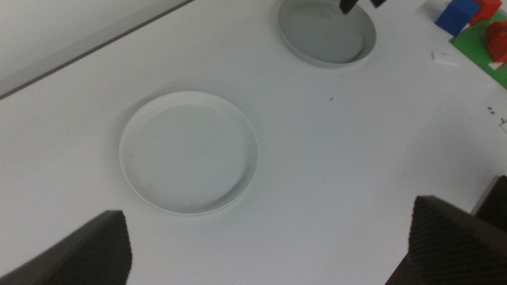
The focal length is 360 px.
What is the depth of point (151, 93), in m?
0.555
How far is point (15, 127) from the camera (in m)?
0.483
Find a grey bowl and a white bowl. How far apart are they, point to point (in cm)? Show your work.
Grey bowl: at (326, 32), depth ~ 67.2 cm
White bowl: at (188, 153), depth ~ 50.5 cm
Difference across the image ~ 31.6 cm
Depth difference = 67.2 - 50.5 = 16.7 cm
Straight-line distance = sqrt(difference across the image**2 + depth difference**2) = sqrt(31.6**2 + 16.7**2) = 35.7 cm
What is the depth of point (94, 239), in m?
0.098
